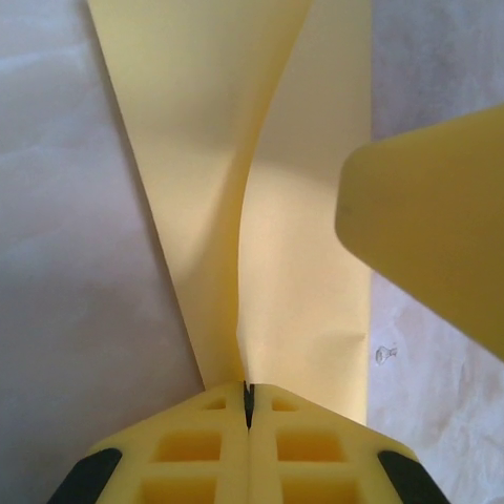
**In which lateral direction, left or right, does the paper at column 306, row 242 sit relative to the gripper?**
Right for the paper at column 306, row 242.

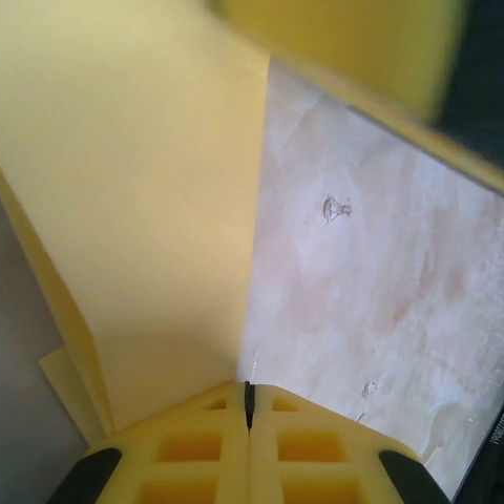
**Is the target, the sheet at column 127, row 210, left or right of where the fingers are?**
From what I can see, left.

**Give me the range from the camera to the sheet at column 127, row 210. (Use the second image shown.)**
Roughly 69 mm.

